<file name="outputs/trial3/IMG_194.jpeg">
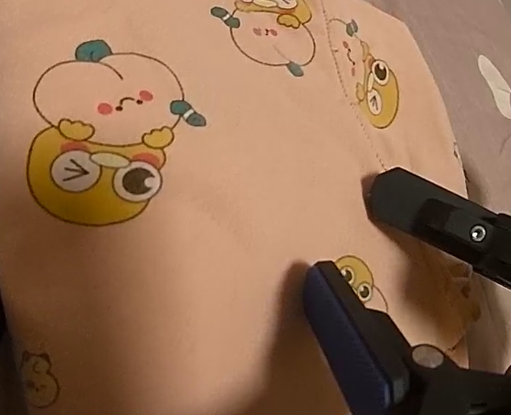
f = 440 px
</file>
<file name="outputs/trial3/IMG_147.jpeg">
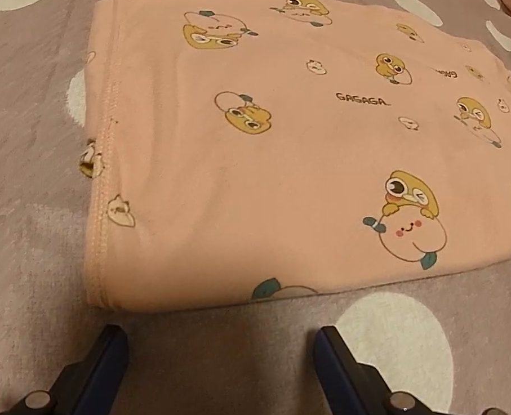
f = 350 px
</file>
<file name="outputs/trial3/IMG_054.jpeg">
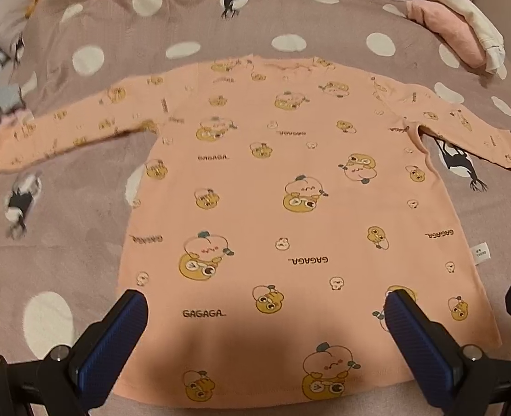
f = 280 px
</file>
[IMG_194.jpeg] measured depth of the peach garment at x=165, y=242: 4.0 in
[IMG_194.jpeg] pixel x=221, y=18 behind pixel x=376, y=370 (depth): 2.2 in
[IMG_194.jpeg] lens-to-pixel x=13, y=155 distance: 3.6 in
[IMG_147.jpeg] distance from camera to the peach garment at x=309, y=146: 5.9 in
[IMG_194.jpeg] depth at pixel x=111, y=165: 3.9 in
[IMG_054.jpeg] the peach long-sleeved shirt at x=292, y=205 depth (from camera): 10.7 in
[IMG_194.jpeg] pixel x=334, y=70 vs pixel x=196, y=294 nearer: Pixel x=196, y=294
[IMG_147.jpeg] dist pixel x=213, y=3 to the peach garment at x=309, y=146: 5.2 in
